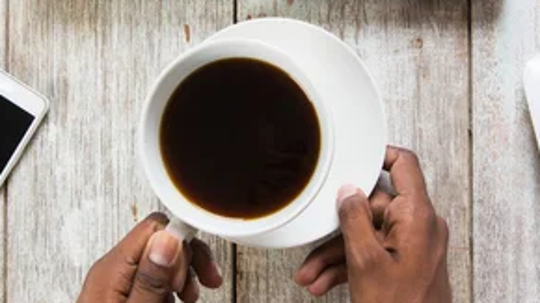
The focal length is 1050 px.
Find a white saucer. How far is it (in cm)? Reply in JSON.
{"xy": [345, 118], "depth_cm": 64.4}
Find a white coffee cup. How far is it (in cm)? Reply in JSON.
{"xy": [166, 184], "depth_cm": 60.2}
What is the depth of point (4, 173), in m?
0.74
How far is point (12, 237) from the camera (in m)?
0.75
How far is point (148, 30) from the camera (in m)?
0.75
